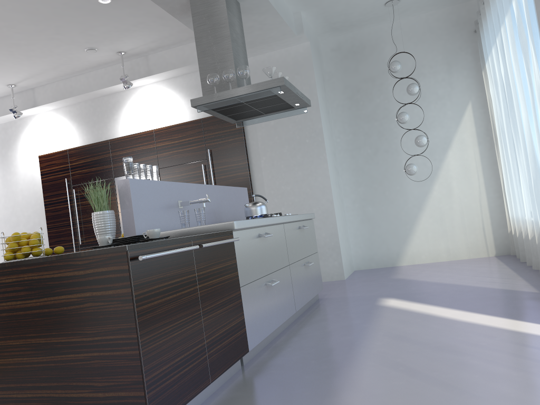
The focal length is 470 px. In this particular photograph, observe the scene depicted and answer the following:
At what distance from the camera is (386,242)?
22.3ft

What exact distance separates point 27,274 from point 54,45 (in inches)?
190

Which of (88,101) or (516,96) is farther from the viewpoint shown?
(88,101)

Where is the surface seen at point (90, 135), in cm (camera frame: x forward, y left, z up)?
(740, 284, 106)

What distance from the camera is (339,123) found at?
23.0 ft

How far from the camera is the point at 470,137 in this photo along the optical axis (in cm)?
643

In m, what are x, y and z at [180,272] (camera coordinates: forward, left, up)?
(2.27, 0.44, -0.34)

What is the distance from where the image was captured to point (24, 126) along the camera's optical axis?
7.82 m

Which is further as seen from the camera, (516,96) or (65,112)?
(65,112)

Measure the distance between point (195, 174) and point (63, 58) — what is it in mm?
2375

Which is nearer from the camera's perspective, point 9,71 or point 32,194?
point 9,71

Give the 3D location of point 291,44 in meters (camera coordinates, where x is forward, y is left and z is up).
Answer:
(6.25, -0.29, 2.12)

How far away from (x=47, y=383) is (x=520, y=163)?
15.2 ft

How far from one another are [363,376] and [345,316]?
1.48m

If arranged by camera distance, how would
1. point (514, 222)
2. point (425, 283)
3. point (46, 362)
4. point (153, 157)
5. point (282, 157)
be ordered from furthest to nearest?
point (153, 157), point (282, 157), point (514, 222), point (425, 283), point (46, 362)

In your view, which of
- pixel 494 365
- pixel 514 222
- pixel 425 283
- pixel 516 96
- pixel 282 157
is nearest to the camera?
pixel 494 365

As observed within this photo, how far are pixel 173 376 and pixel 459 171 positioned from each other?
18.0ft

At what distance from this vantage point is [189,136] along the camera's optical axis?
22.2 feet

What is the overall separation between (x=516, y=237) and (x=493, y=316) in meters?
2.80

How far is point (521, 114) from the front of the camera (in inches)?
176

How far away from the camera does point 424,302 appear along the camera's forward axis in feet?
13.3

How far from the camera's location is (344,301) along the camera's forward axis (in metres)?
4.59

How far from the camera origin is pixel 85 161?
735 cm
